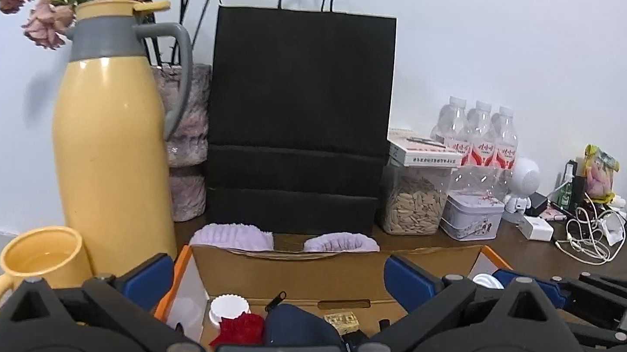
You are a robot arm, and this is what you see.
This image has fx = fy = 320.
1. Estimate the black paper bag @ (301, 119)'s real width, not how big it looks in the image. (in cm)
25.1 cm.
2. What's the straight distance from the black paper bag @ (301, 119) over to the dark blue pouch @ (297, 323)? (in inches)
11.2 in.
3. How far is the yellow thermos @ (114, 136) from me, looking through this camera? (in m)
0.284 m.
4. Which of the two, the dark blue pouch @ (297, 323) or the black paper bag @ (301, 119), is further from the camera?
The black paper bag.
